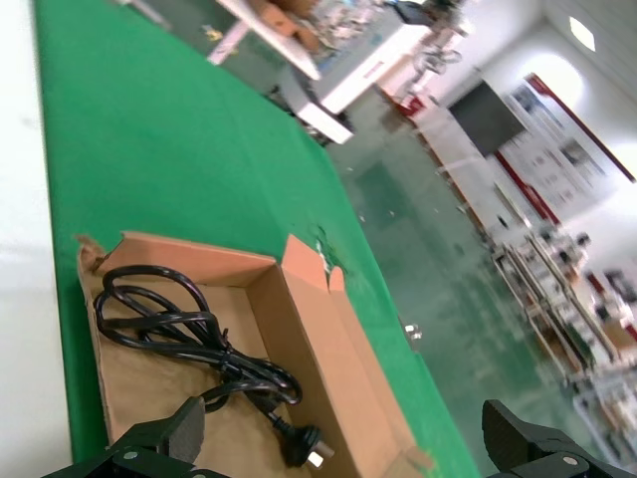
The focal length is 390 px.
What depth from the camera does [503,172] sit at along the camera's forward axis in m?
6.141

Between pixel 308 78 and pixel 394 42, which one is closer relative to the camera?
pixel 394 42

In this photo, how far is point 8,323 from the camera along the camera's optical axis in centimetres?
24.5

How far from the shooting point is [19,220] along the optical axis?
287 mm

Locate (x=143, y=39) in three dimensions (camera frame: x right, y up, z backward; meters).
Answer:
(-0.267, 0.305, -0.583)

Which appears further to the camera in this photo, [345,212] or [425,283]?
[425,283]

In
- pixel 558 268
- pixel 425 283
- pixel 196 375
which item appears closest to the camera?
pixel 196 375

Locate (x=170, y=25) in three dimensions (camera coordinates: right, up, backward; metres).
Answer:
(-0.927, 1.338, -2.389)

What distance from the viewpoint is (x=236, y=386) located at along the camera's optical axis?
306 mm

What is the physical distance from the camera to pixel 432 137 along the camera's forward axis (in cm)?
671.3

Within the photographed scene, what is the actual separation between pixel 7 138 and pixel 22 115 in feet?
0.125

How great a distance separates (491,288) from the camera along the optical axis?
17.342 ft

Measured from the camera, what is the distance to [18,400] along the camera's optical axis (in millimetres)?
226

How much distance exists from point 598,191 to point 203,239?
656.7 cm

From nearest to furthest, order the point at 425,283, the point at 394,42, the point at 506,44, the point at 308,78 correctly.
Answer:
the point at 394,42 < the point at 308,78 < the point at 425,283 < the point at 506,44

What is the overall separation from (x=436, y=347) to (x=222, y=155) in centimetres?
270.4

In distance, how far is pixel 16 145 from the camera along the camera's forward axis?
321mm

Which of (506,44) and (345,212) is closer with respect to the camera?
(345,212)

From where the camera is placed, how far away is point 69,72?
417mm

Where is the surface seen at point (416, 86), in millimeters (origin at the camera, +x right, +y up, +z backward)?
(717, 1162, -2901)

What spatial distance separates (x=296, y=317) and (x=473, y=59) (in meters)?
6.912

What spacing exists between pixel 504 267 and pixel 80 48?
6.314 metres

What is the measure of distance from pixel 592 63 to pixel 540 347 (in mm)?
4063
